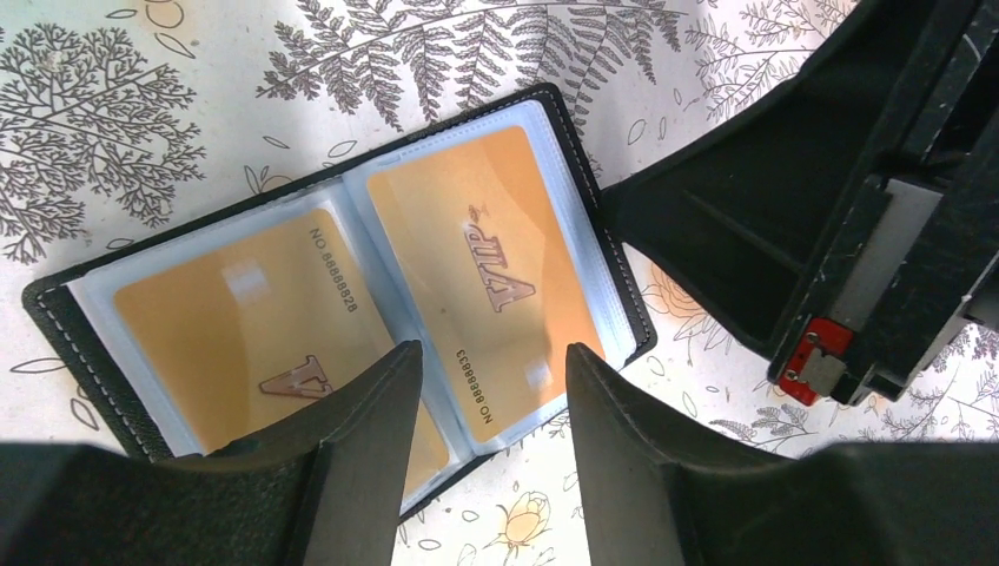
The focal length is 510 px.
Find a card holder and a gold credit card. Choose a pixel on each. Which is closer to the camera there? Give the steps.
Card holder: pixel (219, 270), depth ~ 11.9 cm
Gold credit card: pixel (463, 205), depth ~ 15.1 cm
Comparison: 11.9 < 15.1
Closer: card holder
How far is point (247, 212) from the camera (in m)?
0.130
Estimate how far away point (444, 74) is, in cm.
16.2
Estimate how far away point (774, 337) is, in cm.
11.7
